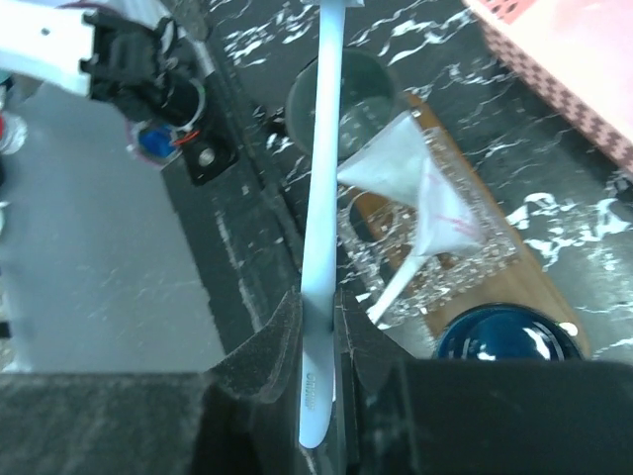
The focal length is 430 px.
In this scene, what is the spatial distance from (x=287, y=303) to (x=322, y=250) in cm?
2.2

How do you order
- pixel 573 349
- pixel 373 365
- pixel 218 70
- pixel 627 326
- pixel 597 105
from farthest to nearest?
pixel 218 70 → pixel 627 326 → pixel 597 105 → pixel 573 349 → pixel 373 365

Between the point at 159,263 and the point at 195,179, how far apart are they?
0.378ft

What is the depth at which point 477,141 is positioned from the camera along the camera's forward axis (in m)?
0.378

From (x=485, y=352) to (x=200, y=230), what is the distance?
35.4 cm

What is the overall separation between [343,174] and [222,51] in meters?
0.394

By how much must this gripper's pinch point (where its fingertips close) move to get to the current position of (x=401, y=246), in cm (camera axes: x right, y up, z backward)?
(6.2, 1.3, -14.4)

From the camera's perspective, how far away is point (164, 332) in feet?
1.720

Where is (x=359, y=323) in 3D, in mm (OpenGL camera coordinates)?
(11, -21, -106)

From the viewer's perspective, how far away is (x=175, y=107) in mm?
479

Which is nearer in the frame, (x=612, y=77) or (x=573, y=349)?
(x=573, y=349)

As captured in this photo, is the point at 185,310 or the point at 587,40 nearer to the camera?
the point at 587,40

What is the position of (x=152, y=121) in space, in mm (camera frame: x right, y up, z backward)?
(-181, 129, -480)

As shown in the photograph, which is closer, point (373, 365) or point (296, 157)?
point (373, 365)

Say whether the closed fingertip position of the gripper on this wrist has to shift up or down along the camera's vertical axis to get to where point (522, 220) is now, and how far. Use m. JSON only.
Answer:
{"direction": "up", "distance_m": 0.034}

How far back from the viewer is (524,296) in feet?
1.056

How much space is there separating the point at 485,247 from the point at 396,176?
84mm

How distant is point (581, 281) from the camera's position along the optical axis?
0.329 m

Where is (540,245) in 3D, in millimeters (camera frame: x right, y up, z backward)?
(184, -7, -345)

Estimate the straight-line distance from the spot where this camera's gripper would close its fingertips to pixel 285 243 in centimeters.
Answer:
31.7

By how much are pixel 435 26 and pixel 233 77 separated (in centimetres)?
24.1

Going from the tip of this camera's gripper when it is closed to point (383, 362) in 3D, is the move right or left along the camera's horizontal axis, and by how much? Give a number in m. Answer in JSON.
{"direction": "right", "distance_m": 0.017}

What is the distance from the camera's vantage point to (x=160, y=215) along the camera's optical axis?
0.551 m

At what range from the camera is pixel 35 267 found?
0.665 m

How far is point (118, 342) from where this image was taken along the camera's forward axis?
561 mm

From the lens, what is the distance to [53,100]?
0.693 meters

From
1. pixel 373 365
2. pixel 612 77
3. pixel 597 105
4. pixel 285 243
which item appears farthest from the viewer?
pixel 285 243
